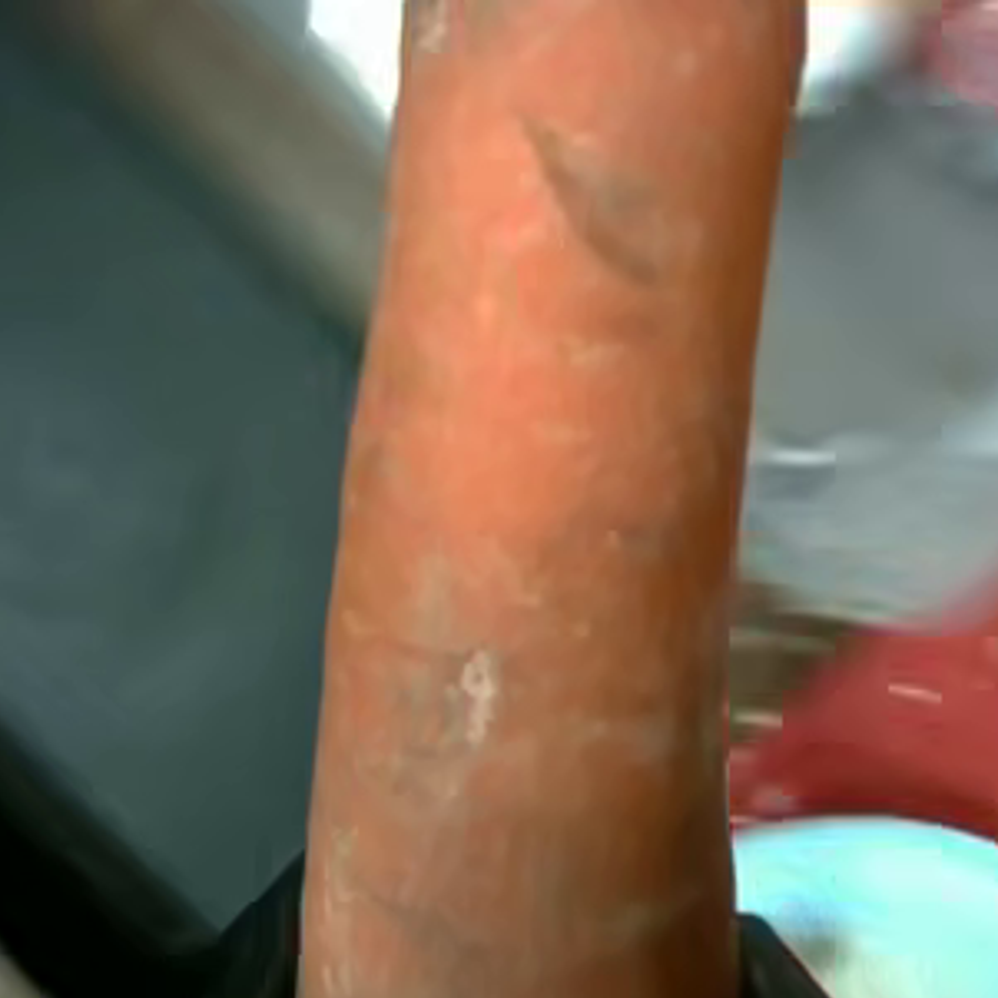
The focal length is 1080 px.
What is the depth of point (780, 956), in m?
0.084
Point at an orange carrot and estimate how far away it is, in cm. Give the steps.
Location: (535, 499)
Opposite edges: (337, 584), (728, 607)
Size in pixels = sqrt((728 - 337)**2 + (607 - 584)**2) = 392 px
True size ~ 2.9 cm
Distance = focal length * true size / size in pixels = 1080 * 2.9 / 392 = 8.0 cm
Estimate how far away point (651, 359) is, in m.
0.076
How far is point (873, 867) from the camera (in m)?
0.283
